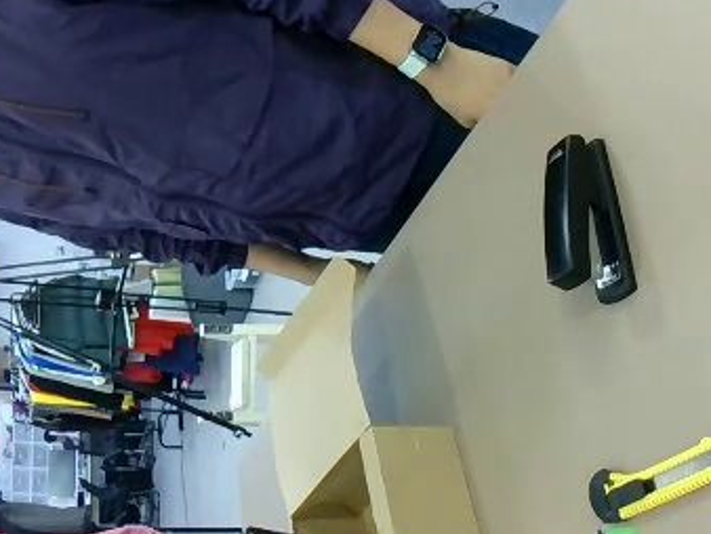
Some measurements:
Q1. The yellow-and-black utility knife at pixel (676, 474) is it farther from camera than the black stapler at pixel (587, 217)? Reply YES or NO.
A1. NO

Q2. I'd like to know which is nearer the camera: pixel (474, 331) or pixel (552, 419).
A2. pixel (552, 419)

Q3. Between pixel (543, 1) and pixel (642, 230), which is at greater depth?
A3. pixel (543, 1)

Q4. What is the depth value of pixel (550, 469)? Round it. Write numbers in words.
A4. fifty-five centimetres

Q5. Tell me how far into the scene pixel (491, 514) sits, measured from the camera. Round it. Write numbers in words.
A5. sixty-two centimetres

